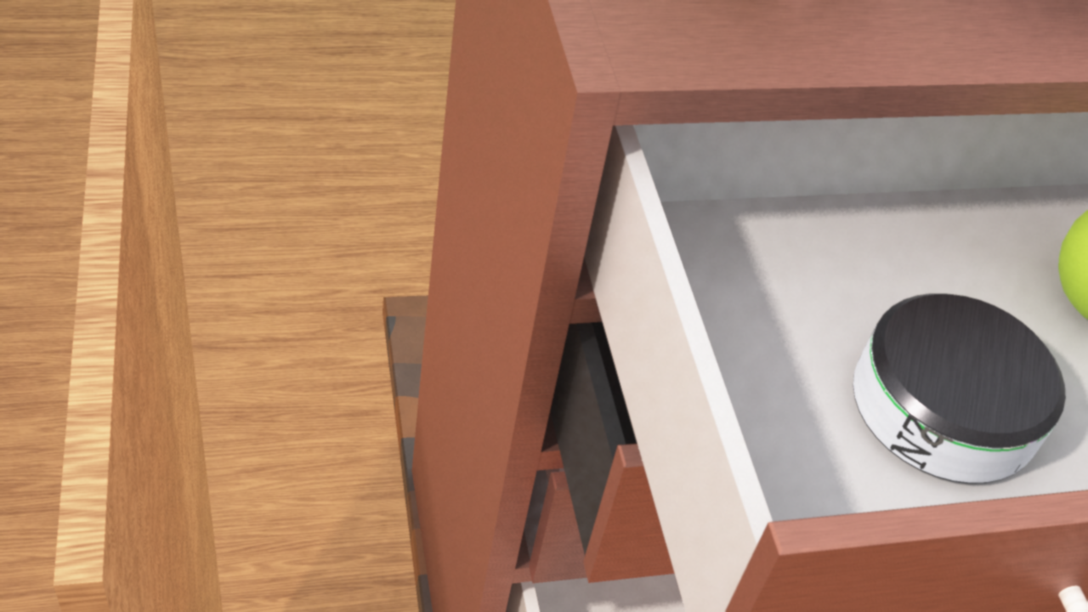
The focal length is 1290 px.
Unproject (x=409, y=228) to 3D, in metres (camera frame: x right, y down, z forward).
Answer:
(-0.273, -0.157, 2.609)

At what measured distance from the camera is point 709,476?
1.521 feet

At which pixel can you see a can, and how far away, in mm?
(958, 388), 543 mm

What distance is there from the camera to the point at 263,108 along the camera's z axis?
2792 mm

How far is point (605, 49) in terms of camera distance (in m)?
0.525

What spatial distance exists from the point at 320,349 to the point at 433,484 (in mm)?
1413

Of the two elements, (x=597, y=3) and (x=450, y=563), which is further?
(x=450, y=563)

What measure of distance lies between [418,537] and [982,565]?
0.715 metres

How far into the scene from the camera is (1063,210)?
26.91 inches

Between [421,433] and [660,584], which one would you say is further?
[421,433]

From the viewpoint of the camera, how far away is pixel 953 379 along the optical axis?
0.545 meters

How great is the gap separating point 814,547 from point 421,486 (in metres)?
0.703

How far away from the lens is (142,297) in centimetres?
79.8

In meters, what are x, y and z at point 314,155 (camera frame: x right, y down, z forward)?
(-0.484, -0.316, 2.713)

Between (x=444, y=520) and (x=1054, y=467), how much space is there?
489mm

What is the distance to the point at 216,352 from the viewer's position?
233.8cm

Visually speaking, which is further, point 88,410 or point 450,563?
point 450,563

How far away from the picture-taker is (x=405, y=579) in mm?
2084
